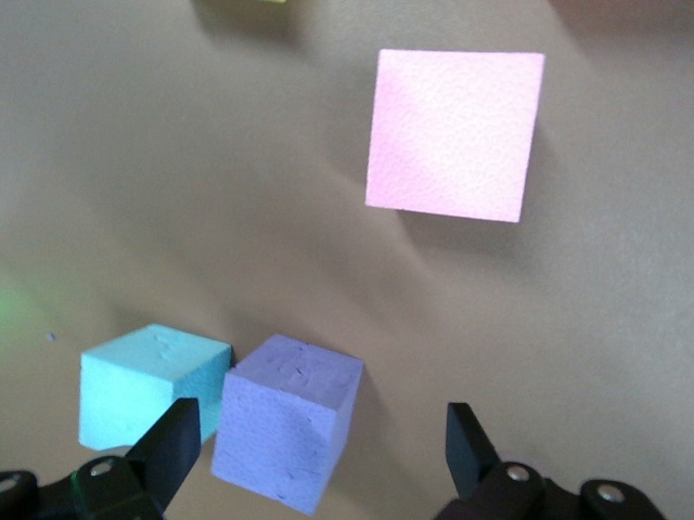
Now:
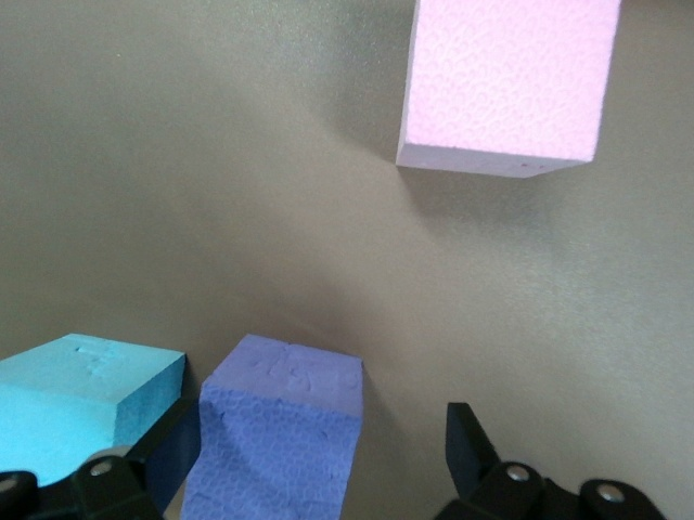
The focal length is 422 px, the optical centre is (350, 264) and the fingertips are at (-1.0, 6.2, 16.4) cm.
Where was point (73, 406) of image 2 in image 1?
[146, 381]
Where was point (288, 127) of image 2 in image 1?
[303, 171]
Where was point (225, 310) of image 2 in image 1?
[261, 313]
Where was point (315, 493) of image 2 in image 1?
[302, 462]
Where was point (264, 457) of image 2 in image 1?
[266, 431]
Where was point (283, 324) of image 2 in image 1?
[304, 328]
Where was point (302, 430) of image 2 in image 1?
[294, 415]
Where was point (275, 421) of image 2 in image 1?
[275, 407]
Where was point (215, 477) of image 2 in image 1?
[234, 440]
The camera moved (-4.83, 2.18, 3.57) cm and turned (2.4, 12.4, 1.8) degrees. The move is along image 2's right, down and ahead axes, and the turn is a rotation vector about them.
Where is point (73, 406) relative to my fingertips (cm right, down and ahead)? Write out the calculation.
In image 1: (146, 381)
Lens distortion: small
With the camera's turn undone = (146, 381) rotated by (-2.4, -12.4, -1.8) degrees = (19, 428)
Parallax in x = 19 − 73 = -54 px
Pixels from centre = 19 − 350 = -331 px
Depth = (focal length × move right − pixels from centre × move ahead) / parallax = (422 × (-4.83) − (-331) × 3.57) / (-54) = (-2038.26 − (-1181.67)) / (-54) = -856.59 / (-54) = 15.9 cm
Right of the camera ≈ -10.6 cm
Down from the camera ≈ 5.4 cm
From the fingertips = (right, down, depth) − fingertips = (-10.6, 5.4, 15.9) − (-1.0, 6.2, 16.4) = (-9.6, -0.8, -0.5) cm
Between the fingers? no
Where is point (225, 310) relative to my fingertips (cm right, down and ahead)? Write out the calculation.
In image 1: (261, 313)
Lens distortion: small
With the camera's turn undone = (261, 313) rotated by (-2.4, -12.4, -1.8) degrees = (161, 340)
Parallax in x = 161 − 225 = -64 px
Pixels from centre = 161 − 350 = -189 px
Depth = (focal length × move right − pixels from centre × move ahead) / parallax = (422 × (-4.83) − (-189) × 3.57) / (-64) = (-2038.26 − (-674.73)) / (-64) = -1363.53 / (-64) = 21.3 cm
Right of the camera = (x − centre x) × depth / focal length = (225 − 350) × 21.3 / 422 = -6.3 cm
Down from the camera = (y − centre y) × depth / focal length = (310 − 264) × 21.3 / 422 = 2.3 cm
From the fingertips = (right, down, depth) − fingertips = (-6.3, 2.3, 21.3) − (-1.0, 6.2, 16.4) = (-5.3, -3.9, 4.9) cm
Between the fingers? no
